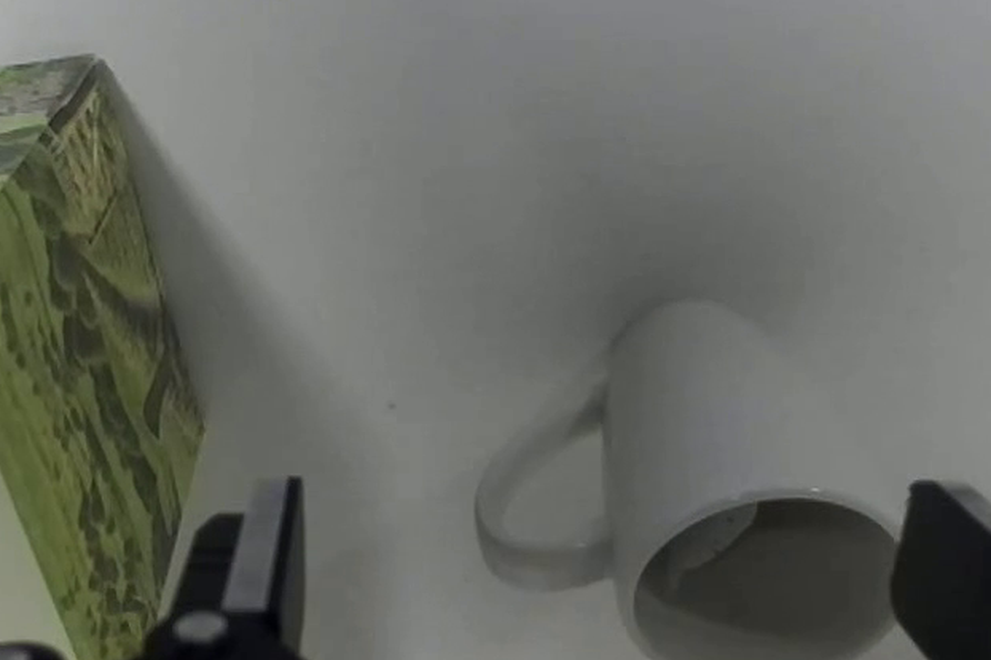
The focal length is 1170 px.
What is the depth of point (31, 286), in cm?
24.6
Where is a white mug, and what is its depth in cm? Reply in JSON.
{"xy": [748, 538], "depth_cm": 31.6}
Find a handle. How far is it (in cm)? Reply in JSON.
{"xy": [542, 565], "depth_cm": 28.9}
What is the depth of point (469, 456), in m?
0.389
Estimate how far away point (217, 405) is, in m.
0.377
